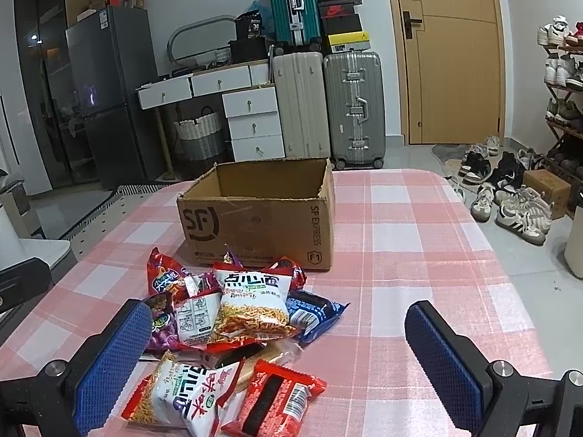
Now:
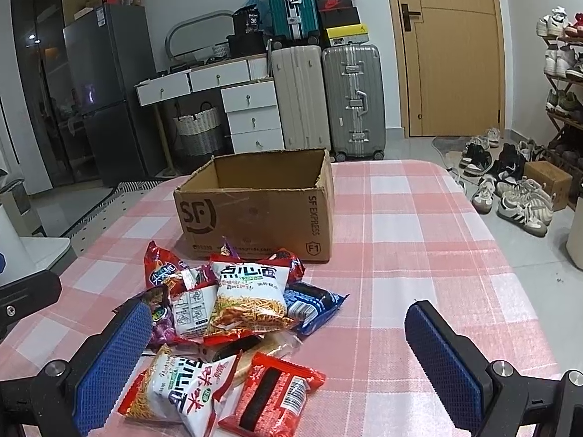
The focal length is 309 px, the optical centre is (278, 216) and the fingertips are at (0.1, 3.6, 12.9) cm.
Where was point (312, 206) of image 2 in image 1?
[314, 216]
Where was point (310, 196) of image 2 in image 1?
[312, 206]
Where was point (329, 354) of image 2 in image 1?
[329, 362]
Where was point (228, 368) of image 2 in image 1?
[232, 374]
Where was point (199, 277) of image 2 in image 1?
[202, 284]
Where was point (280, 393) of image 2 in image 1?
[282, 399]
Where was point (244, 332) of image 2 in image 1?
[247, 340]
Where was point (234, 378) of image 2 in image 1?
[237, 384]
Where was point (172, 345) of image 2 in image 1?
[175, 351]
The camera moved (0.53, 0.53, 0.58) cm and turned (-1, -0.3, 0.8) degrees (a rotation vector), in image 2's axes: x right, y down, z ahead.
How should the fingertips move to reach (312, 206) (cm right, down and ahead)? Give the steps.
In image 1: (314, 216)
Lens distortion: small
With the camera's turn undone = (314, 216) rotated by (1, 0.3, -0.8) degrees = (316, 210)
Parallax in x = 316 - 312 = 4 px, too small to triangulate
Depth ≈ 39.0 cm
Right of the camera = (x - centre x) * depth / focal length = (312 - 278) * 39.0 / 309 = 4.3 cm
Down from the camera = (y - centre y) * depth / focal length = (206 - 216) * 39.0 / 309 = -1.3 cm
Offset = (right, down, depth) - fingertips = (4.3, -1.3, 39.0) - (0.1, 3.6, 12.9) = (4.2, -4.9, 26.1) cm
Is that point where the fingertips would close? no
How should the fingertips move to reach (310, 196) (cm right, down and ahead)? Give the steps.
In image 1: (312, 206)
Lens distortion: small
With the camera's turn undone = (312, 206) rotated by (1, 0.3, -0.8) degrees = (313, 200)
Parallax in y = 200 - 196 = 4 px, too small to triangulate
Depth ≈ 38.2 cm
Right of the camera = (x - centre x) * depth / focal length = (310 - 278) * 38.2 / 309 = 4.0 cm
Down from the camera = (y - centre y) * depth / focal length = (196 - 216) * 38.2 / 309 = -2.5 cm
Offset = (right, down, depth) - fingertips = (4.0, -2.5, 38.2) - (0.1, 3.6, 12.9) = (3.9, -6.1, 25.3) cm
Is that point where the fingertips would close? no
